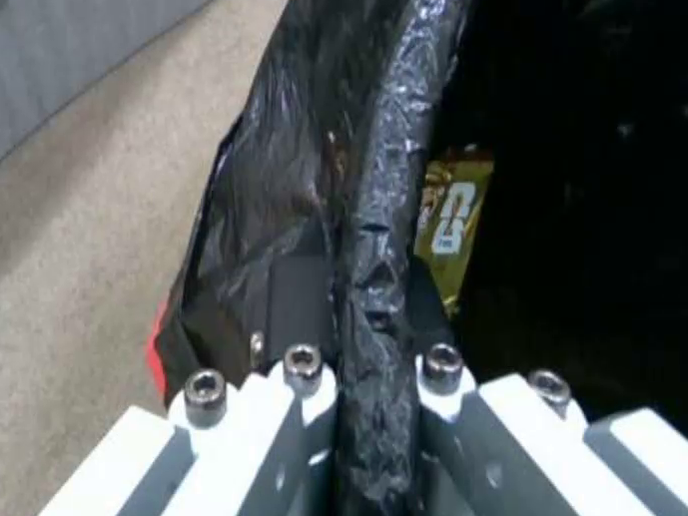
what's the real distance pixel <25, 423> to the bin at <606, 217>
Answer: 46.1 centimetres
The bin at <606, 217> and pixel <25, 423>: which of them is farther from the lens?
Answer: pixel <25, 423>
Estimate how far from the lens pixel <298, 134> is.
Answer: 13.2 centimetres
depth of pixel <128, 188>
Answer: 55.2 centimetres
Depth comparison between pixel <560, 209> and pixel <121, 223>: which is farther?
Answer: pixel <121, 223>
Along the viewing direction, how far away is pixel <109, 187>?
Answer: 54.6 centimetres
